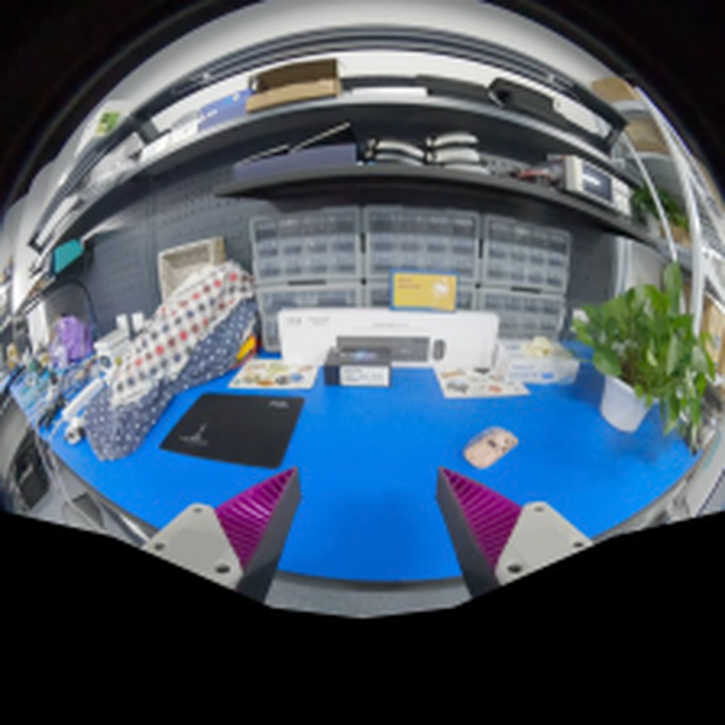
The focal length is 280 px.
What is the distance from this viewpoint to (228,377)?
675mm

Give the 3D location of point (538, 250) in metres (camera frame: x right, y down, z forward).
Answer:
(0.465, -0.293, 0.600)

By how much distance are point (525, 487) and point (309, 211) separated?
0.712m

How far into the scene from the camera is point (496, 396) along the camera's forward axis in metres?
0.566

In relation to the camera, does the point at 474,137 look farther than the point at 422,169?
Yes

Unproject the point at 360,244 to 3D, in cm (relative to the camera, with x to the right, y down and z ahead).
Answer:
(-0.6, -28.0, 63.9)

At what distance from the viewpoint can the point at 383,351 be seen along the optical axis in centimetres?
65.9

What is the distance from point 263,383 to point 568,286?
3.329 ft

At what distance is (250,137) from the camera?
62.0 centimetres

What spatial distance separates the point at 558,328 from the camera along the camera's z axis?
2.253ft

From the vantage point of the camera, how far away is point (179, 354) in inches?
22.85

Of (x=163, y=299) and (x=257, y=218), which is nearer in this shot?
(x=257, y=218)

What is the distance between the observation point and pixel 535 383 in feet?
1.975

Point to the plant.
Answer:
(648,341)

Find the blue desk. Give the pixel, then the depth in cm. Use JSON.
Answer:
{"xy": [390, 454], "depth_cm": 43.0}

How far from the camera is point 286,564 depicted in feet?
0.833

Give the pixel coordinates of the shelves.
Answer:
[357,131]

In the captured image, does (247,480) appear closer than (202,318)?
Yes

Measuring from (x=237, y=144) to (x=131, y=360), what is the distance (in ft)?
2.430

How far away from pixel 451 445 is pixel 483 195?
717mm
